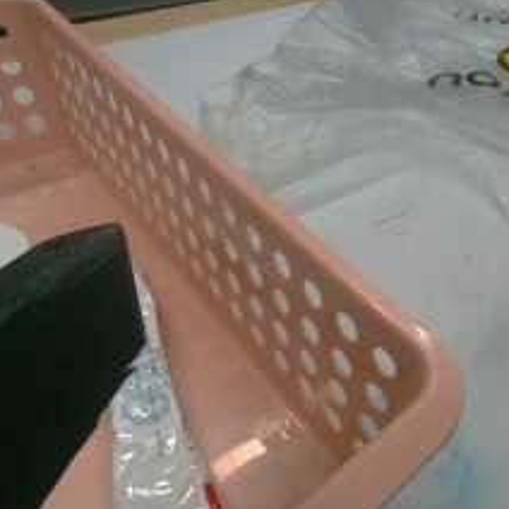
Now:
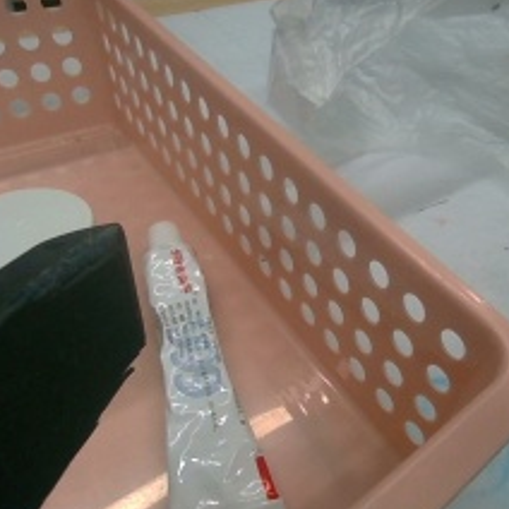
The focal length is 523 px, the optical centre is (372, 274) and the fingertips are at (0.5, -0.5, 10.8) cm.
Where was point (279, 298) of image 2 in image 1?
[232, 320]
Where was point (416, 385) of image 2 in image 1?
[358, 403]
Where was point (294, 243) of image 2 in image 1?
[237, 265]
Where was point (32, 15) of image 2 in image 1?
out of view
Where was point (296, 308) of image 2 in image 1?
[247, 329]
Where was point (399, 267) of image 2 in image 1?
[330, 287]
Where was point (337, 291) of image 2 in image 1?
[279, 312]
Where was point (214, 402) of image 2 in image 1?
[162, 429]
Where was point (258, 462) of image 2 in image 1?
[206, 488]
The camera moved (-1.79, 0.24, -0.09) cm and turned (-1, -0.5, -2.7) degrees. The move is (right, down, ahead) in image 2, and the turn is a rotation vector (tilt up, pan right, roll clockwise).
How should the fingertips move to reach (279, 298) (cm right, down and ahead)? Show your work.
Match in image 1: (232, 320)
Lens distortion: small
Corrected for the turn = (232, 320) rotated by (1, 0.5, 2.7) degrees = (235, 304)
Shift in x = 235 - 279 = -44 px
Pixels from centre = 235 - 372 = -137 px
Depth = (focal length * move right - pixels from centre * move ahead) / shift = (523 * (-1.79) - (-137) * (-0.09)) / (-44) = (-936.17 - 12.33) / (-44) = -948.5 / (-44) = 21.6 cm
Right of the camera = (x - centre x) * depth / focal length = (279 - 372) * 21.6 / 523 = -3.8 cm
Down from the camera = (y - centre y) * depth / focal length = (298 - 274) * 21.6 / 523 = 1.0 cm
From the fingertips = (right, down, depth) - fingertips = (-3.8, 1.0, 21.6) - (0.5, -0.5, 10.8) = (-4.3, 1.5, 10.8) cm
If I closed now, would that point be between the fingertips? no
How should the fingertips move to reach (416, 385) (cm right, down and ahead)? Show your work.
Match in image 1: (358, 403)
Lens distortion: small
Corrected for the turn = (358, 403) rotated by (1, 0.5, 2.7) degrees = (357, 393)
Shift in x = 357 - 416 = -59 px
Pixels from centre = 357 - 372 = -15 px
Depth = (focal length * move right - pixels from centre * move ahead) / shift = (523 * (-1.79) - (-15) * (-0.09)) / (-59) = (-936.17 - 1.35) / (-59) = -937.52 / (-59) = 15.9 cm
Right of the camera = (x - centre x) * depth / focal length = (416 - 372) * 15.9 / 523 = 1.3 cm
Down from the camera = (y - centre y) * depth / focal length = (385 - 274) * 15.9 / 523 = 3.4 cm
From the fingertips = (right, down, depth) - fingertips = (1.3, 3.4, 15.9) - (0.5, -0.5, 10.8) = (0.8, 3.9, 5.1) cm
If I closed now, would that point be between the fingertips? no
